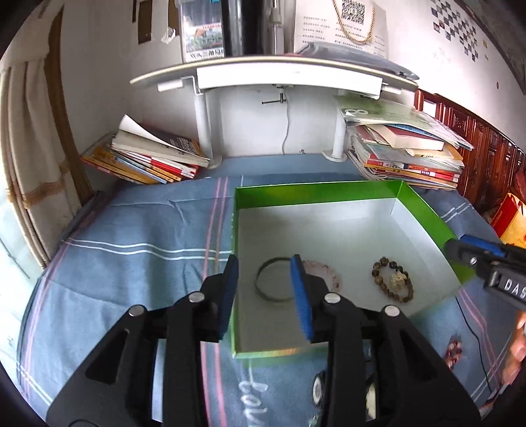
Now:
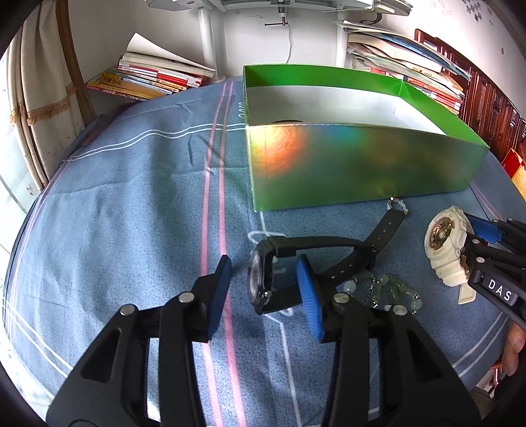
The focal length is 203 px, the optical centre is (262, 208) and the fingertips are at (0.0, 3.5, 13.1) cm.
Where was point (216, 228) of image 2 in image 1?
[213, 377]
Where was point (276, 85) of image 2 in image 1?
[269, 206]
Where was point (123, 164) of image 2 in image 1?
[122, 281]
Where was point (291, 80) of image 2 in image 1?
[285, 201]
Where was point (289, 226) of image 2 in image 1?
[271, 380]
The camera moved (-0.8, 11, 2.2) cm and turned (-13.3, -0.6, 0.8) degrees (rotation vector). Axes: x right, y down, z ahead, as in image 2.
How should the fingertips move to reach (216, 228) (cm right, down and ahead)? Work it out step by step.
In image 1: (213, 377)
Lens distortion: too large to triangulate
Depth ≈ 15.1 cm
Right of the camera = (x - centre x) × depth / focal length = (216 - 262) × 15.1 / 203 = -3.4 cm
Down from the camera = (y - centre y) × depth / focal length = (228 - 208) × 15.1 / 203 = 1.5 cm
From the fingertips = (right, down, depth) - fingertips = (-3.4, 1.5, 15.1) - (0.0, 3.5, 13.1) = (-3.4, -2.0, 2.0) cm
Is that point where the fingertips would close? no
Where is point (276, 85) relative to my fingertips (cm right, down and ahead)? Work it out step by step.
In image 1: (269, 206)
Lens distortion: too large to triangulate
Depth ≈ 25.4 cm
Right of the camera ≈ 2.0 cm
Down from the camera ≈ -17.9 cm
From the fingertips = (right, down, depth) - fingertips = (2.0, -17.9, 25.4) - (0.0, 3.5, 13.1) = (2.0, -21.4, 12.3) cm
Is that point where the fingertips would close? no
